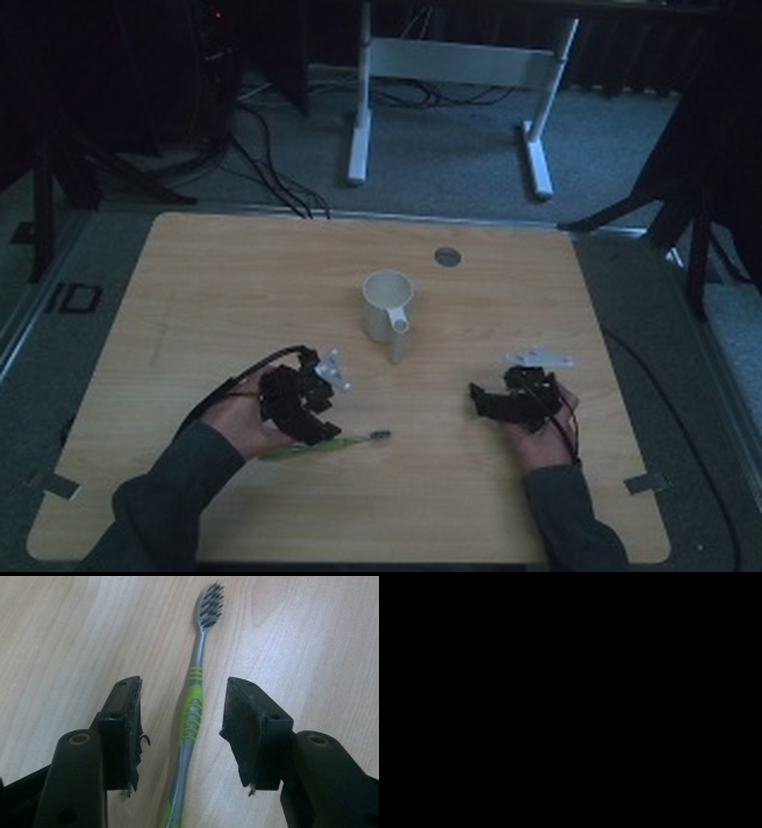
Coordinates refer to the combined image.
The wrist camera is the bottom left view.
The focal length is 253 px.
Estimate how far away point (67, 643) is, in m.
0.17
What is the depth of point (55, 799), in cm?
5.2
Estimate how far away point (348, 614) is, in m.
0.17
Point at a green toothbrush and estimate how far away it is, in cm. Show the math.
Position in the image: (190, 719)
Opposite edges: (182, 704), (202, 708)
Apparent size = sqrt((202 - 182)^2 + (708 - 704)^2) = 20 px
Physical size ≈ 1.3 cm
Distance from the camera = focal length * physical size / apparent size = 253 * 1.3 / 20 = 16.4 cm
